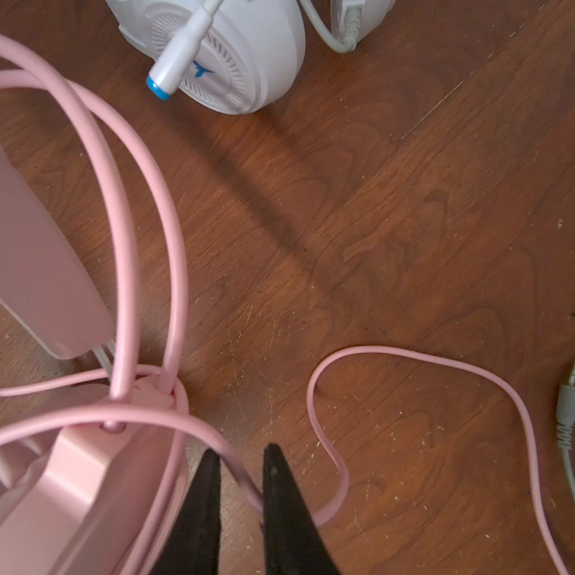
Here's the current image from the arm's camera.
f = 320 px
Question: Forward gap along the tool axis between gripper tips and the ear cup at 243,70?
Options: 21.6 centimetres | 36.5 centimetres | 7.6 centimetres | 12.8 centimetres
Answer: 12.8 centimetres

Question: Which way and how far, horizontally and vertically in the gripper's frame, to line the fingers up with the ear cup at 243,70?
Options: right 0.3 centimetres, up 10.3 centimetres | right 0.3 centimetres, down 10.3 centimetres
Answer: right 0.3 centimetres, up 10.3 centimetres

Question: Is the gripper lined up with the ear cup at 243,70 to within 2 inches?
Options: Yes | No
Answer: No

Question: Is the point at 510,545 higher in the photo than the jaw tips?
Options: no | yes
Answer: no

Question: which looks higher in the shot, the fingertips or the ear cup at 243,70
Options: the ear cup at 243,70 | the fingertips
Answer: the ear cup at 243,70

